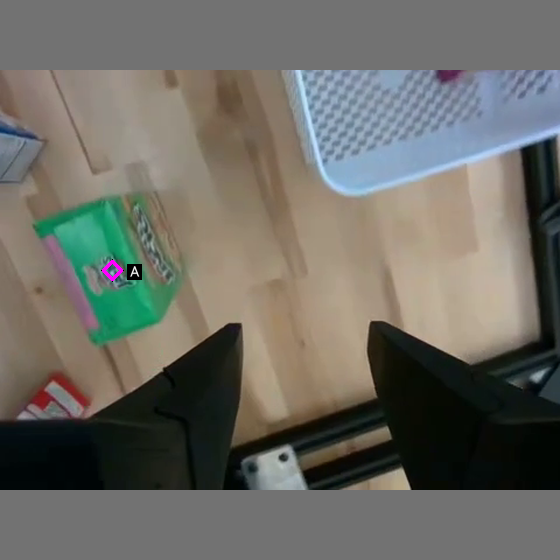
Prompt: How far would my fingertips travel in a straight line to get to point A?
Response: 5.3 in

